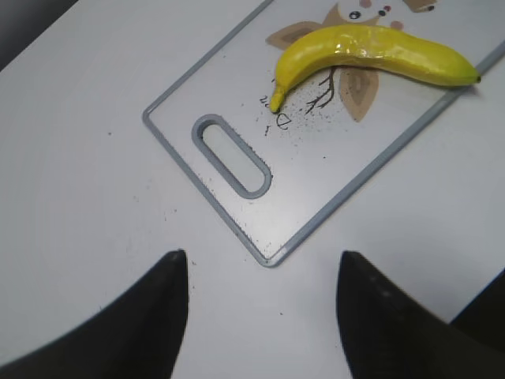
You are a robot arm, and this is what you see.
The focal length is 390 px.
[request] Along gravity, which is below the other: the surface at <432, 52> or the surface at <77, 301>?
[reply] the surface at <77, 301>
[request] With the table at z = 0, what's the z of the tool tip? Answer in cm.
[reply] 24.8 centimeters
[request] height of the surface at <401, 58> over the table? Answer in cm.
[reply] 3.7 centimeters
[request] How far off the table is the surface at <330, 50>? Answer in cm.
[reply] 3.5 centimeters
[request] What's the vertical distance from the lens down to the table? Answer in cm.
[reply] 36.9 centimeters
